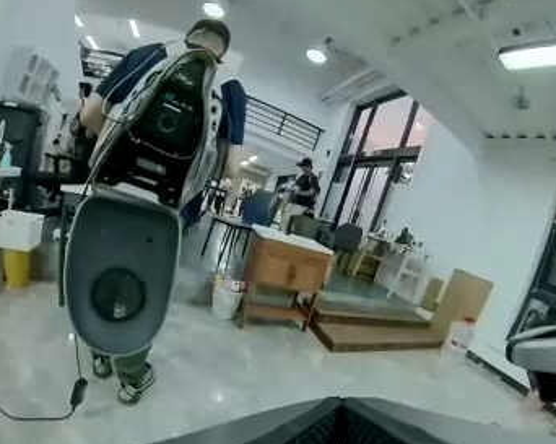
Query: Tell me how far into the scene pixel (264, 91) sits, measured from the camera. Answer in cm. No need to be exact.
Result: About 695 cm
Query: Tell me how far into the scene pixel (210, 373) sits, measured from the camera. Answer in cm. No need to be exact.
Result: About 120 cm
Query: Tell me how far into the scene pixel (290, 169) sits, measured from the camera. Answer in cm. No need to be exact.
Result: About 797 cm
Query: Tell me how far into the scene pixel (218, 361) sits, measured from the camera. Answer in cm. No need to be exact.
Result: About 131 cm
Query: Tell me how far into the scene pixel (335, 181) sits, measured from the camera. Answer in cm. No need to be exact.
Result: About 703 cm
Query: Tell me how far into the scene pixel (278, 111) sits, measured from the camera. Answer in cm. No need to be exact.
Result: About 719 cm
